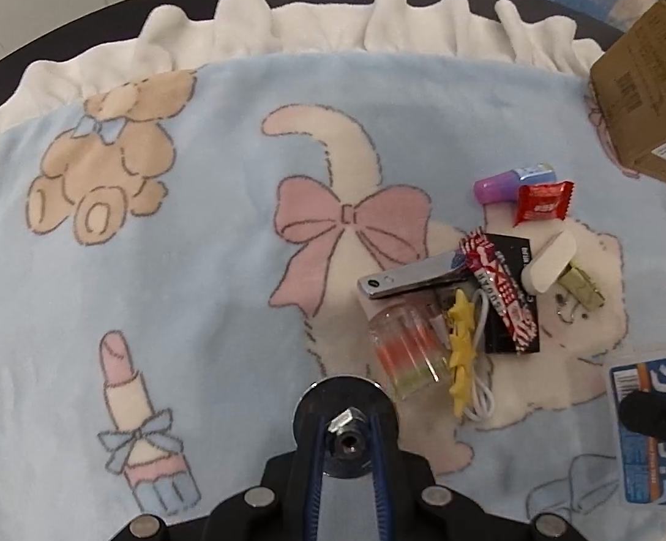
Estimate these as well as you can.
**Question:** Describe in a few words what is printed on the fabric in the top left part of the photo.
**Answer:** a brown teddy bear

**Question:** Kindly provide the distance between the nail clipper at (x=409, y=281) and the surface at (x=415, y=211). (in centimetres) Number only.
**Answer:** 5.1

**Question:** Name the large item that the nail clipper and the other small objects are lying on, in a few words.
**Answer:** a light blue blanket

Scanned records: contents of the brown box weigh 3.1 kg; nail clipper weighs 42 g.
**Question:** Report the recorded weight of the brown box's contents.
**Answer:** 3.1 kg

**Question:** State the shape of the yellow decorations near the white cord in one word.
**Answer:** star

